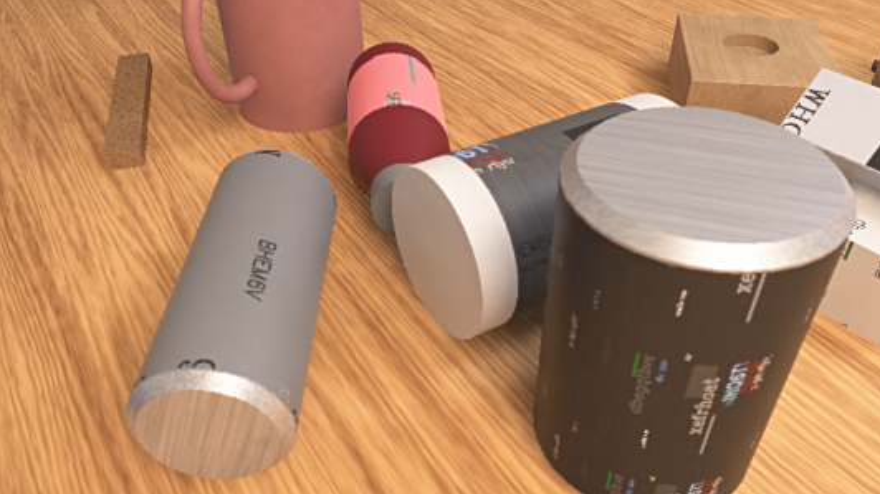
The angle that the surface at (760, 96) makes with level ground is 90°.
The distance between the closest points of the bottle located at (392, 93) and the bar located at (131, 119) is 11.4 cm.
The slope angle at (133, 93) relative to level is 0°.
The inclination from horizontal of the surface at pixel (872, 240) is 1°.
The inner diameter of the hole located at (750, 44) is 3.1 cm.
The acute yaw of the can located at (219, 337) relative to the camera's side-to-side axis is 90°.
